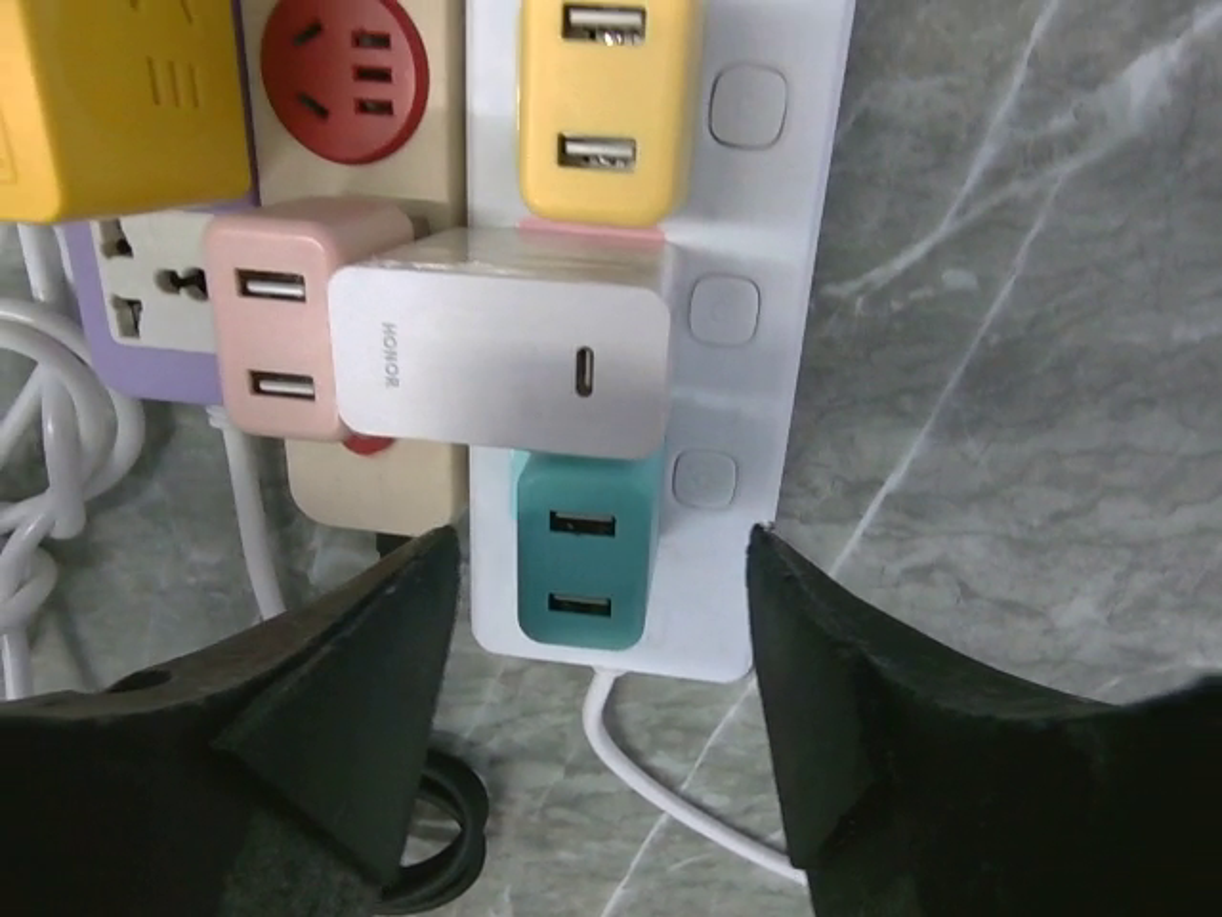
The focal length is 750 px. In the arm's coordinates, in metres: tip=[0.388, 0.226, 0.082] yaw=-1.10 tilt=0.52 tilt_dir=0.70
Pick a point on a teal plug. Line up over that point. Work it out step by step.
Teal plug: at (587, 511)
Spot straight below the gripper: (599, 547)
Offset right in the picture ≈ -0.001 m
Offset up in the picture ≈ 0.012 m
Picture right, in the arm's axes = (cos(yaw), sin(yaw)) = (cos(-1.10), sin(-1.10)) = (0.454, -0.891)
Picture up, in the arm's axes = (-sin(yaw), cos(yaw)) = (0.891, 0.454)
Move = offset right * picture right + offset up * picture up = -0.001 * (0.454, -0.891) + 0.012 * (0.891, 0.454) = (0.010, 0.006) m
Goal = tip + move = (0.388, 0.226) + (0.010, 0.006) = (0.398, 0.232) m
Distance to move = sqrt(0.010^2 + 0.006^2) = 0.012 m
Lined up already (within 0.02 m)? 0.012 < 0.02, so yes
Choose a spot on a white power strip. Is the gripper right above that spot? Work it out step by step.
White power strip: at (745, 230)
Spot straight below the gripper: (599, 547)
Offset right in the picture ≈ 0.025 m
Offset up in the picture ≈ 0.059 m
Picture right, in the arm's axes = (cos(yaw), sin(yaw)) = (cos(-1.10), sin(-1.10)) = (0.454, -0.891)
Picture up, in the arm's axes = (-sin(yaw), cos(yaw)) = (0.891, 0.454)
Move = offset right * picture right + offset up * picture up = 0.025 * (0.454, -0.891) + 0.059 * (0.891, 0.454) = (0.064, 0.005) m
Goal = tip + move = (0.388, 0.226) + (0.064, 0.005) = (0.452, 0.231) m
Distance to move = sqrt(0.064^2 + 0.005^2) = 0.064 m
Lined up (within 0.02 m)? 0.064 >= 0.02, so no
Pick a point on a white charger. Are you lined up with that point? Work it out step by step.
White charger: at (510, 339)
Spot straight below the gripper: (599, 547)
Offset right in the picture ≈ -0.010 m
Offset up in the picture ≈ 0.046 m
Picture right, in the arm's axes = (cos(yaw), sin(yaw)) = (cos(-1.10), sin(-1.10)) = (0.454, -0.891)
Picture up, in the arm's axes = (-sin(yaw), cos(yaw)) = (0.891, 0.454)
Move = offset right * picture right + offset up * picture up = -0.010 * (0.454, -0.891) + 0.046 * (0.891, 0.454) = (0.036, 0.030) m
Goal = tip + move = (0.388, 0.226) + (0.036, 0.030) = (0.424, 0.256) m
Distance to move = sqrt(0.036^2 + 0.030^2) = 0.047 m
Lined up (within 0.02 m)? 0.047 >= 0.02, so no
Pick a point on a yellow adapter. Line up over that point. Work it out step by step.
Yellow adapter: at (608, 71)
Spot straight below the gripper: (599, 547)
Offset right in the picture ≈ 0.004 m
Offset up in the picture ≈ 0.084 m
Picture right, in the arm's axes = (cos(yaw), sin(yaw)) = (cos(-1.10), sin(-1.10)) = (0.454, -0.891)
Picture up, in the arm's axes = (-sin(yaw), cos(yaw)) = (0.891, 0.454)
Move = offset right * picture right + offset up * picture up = 0.004 * (0.454, -0.891) + 0.084 * (0.891, 0.454) = (0.077, 0.035) m
Goal = tip + move = (0.388, 0.226) + (0.077, 0.035) = (0.465, 0.261) m
Distance to move = sqrt(0.077^2 + 0.035^2) = 0.085 m
Lined up already (within 0.02 m)? 0.085 >= 0.02, so no
